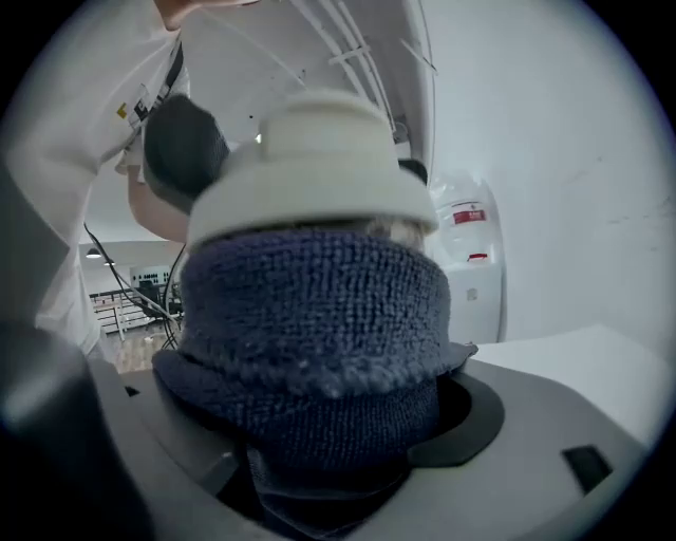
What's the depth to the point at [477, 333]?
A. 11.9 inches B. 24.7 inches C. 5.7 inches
B
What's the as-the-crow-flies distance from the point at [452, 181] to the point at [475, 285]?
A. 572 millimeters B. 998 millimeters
A
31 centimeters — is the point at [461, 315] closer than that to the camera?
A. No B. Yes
A
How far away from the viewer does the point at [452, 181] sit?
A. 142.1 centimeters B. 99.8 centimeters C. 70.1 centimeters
C
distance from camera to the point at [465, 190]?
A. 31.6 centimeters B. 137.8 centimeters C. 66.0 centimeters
C
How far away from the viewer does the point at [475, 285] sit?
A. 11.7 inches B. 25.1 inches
B
